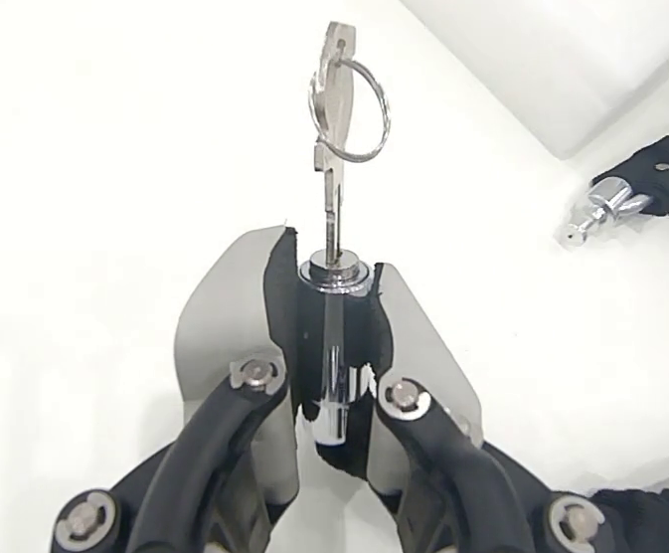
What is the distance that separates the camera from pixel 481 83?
21.8 cm

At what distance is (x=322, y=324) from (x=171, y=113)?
0.128 metres

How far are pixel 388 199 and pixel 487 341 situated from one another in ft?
0.222

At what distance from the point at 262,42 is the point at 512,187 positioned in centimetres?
12.8

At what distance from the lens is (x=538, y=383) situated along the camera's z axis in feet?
0.577

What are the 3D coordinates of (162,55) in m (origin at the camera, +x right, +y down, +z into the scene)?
(-0.074, -0.095, 0.201)

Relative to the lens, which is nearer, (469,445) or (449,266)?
(469,445)

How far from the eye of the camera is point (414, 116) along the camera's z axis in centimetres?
20.7

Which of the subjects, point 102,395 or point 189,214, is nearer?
point 102,395

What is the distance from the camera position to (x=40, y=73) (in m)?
0.189

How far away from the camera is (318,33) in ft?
0.712

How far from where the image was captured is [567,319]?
0.187m

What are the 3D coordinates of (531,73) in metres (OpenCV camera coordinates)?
(0.084, -0.087, 0.199)

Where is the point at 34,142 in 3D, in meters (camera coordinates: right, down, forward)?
(-0.115, -0.051, 0.178)

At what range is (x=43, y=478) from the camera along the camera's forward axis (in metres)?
0.140

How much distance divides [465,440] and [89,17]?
229 mm

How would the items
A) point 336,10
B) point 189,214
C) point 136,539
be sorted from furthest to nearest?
1. point 336,10
2. point 189,214
3. point 136,539

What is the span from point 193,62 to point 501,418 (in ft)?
0.622

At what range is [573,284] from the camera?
19.4cm

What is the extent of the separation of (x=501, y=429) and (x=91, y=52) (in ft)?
0.728

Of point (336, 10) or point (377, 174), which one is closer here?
point (377, 174)

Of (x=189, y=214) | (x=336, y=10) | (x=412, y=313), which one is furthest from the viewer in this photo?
(x=336, y=10)

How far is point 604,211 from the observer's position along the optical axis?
0.195 meters
